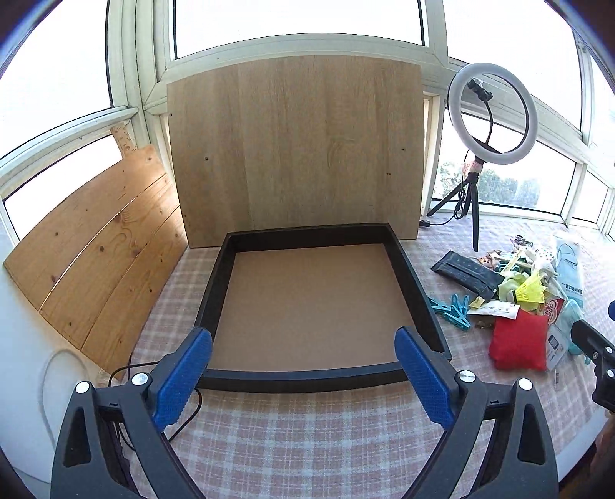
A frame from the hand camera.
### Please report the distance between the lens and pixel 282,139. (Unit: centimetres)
42 centimetres

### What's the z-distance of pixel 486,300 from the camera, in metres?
0.33 metres

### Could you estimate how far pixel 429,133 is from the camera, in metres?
0.46 metres

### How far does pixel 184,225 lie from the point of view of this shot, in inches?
20 inches

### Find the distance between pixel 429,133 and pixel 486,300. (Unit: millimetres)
413 millimetres

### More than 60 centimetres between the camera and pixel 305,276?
Nope

